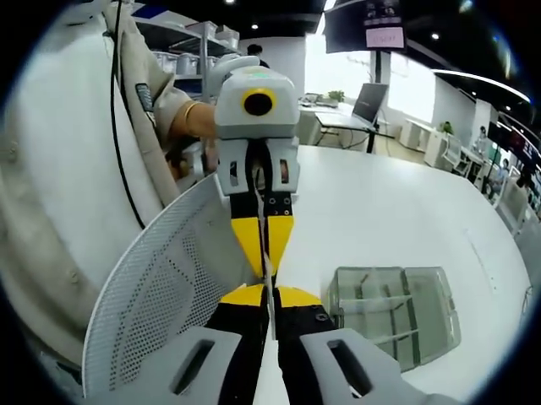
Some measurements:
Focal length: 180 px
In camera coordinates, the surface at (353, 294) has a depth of 22.8 cm.
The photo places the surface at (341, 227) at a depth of 34.6 cm.
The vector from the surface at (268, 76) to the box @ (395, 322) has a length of 33.5 cm.
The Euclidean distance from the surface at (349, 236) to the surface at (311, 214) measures 9.6 cm.
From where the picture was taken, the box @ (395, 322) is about 17.3 cm away.
